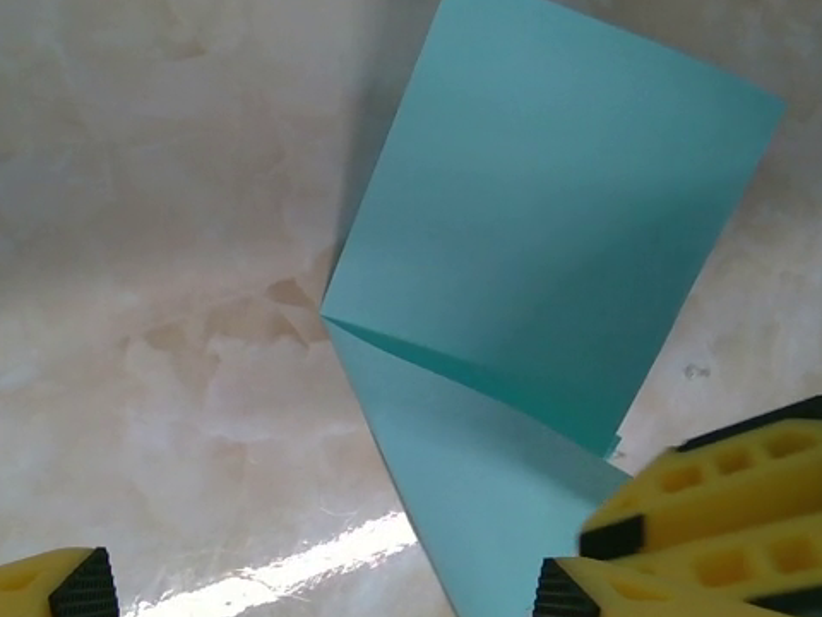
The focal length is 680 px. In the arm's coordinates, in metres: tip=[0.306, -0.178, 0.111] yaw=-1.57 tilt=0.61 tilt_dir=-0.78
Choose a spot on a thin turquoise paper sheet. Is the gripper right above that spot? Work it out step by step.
Thin turquoise paper sheet: pixel (565, 163)
Where the gripper would land: (163, 454)
Gap right in the image ≈ 0.103 m
Gap up in the image ≈ 0.080 m
Image right, in the arm's axes = (cos(yaw), sin(yaw)) = (cos(-1.57), sin(-1.57)) = (0.001, -1.000)
Image up, in the arm's axes = (-sin(yaw), cos(yaw)) = (1.000, 0.001)
Move = gap right × image right + gap up × image up = 0.103 × (0.001, -1.000) + 0.080 × (1.000, 0.001) = (0.080, -0.103) m
Goal = tip + move = (0.306, -0.178) + (0.080, -0.103) = (0.386, -0.281) m
Length of the move = √(0.080² + (-0.103)²) = 0.130 m
Lined up (within 0.02 m)? 0.130 ≥ 0.02, so no
